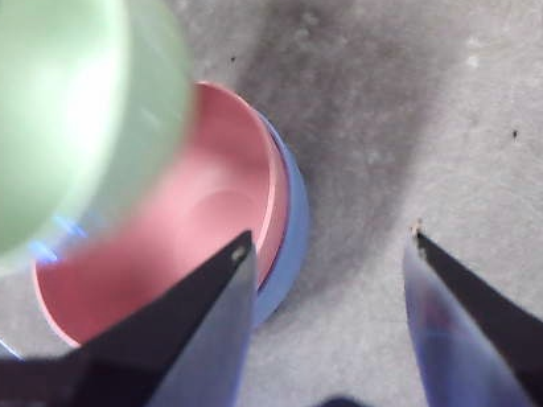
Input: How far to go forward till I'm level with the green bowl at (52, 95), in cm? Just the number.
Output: 16.5
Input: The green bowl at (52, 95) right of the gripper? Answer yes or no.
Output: no
